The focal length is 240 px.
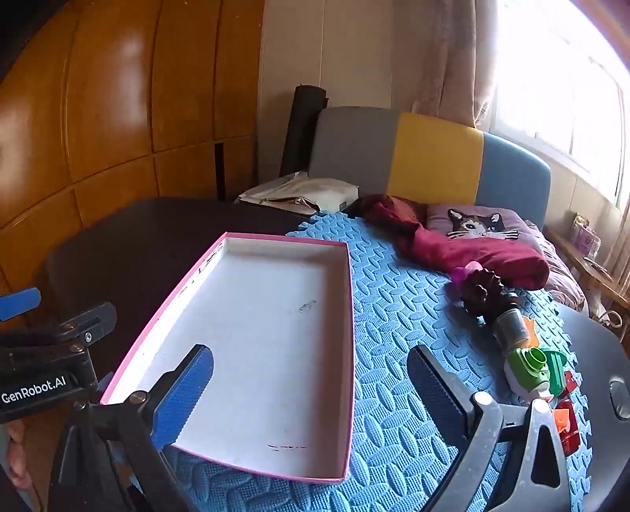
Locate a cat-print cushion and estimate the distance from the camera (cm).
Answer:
(476, 225), 64.3 cm

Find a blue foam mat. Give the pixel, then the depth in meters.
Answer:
(405, 299), 0.295 meters

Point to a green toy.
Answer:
(530,364)

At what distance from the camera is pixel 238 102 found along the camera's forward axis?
1.072 meters

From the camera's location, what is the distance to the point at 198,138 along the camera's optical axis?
0.946m

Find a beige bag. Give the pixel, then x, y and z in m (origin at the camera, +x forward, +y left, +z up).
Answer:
(303, 195), at (0.660, 0.016, 0.226)

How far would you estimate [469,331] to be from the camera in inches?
9.79

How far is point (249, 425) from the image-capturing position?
155 millimetres

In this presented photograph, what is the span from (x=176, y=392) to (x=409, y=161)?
102.9 centimetres

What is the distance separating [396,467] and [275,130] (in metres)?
1.572

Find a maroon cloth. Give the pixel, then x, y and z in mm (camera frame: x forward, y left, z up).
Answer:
(473, 252), at (354, -288, 40)

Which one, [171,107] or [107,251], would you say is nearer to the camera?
[107,251]

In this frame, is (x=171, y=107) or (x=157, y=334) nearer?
(x=157, y=334)

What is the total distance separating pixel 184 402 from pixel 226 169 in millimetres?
1347

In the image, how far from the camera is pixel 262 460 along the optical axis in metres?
0.132

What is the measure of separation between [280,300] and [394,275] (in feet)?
0.564

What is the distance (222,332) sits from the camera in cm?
23.1

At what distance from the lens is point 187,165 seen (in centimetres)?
95.3

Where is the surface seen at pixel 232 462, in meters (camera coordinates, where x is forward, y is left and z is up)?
(0.127, 0.055, -0.134)

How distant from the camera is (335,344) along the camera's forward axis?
0.228 m

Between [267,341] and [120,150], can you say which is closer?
[267,341]

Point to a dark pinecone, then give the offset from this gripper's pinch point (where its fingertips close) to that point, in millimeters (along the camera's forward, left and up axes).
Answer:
(482, 293), offset (106, -206, 14)

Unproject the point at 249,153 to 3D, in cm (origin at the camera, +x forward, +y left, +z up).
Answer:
(132.3, 37.0, 75.1)
